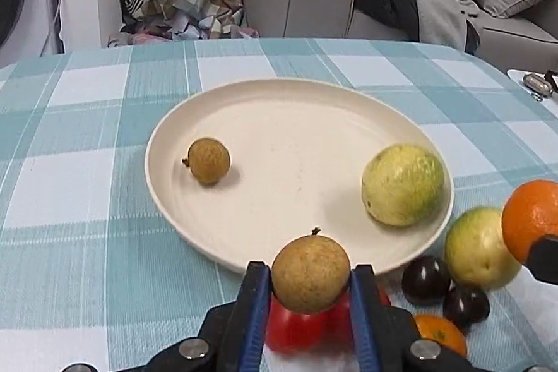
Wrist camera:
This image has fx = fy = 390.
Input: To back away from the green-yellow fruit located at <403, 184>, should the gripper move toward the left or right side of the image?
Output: left
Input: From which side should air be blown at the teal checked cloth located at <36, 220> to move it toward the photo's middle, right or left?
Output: left
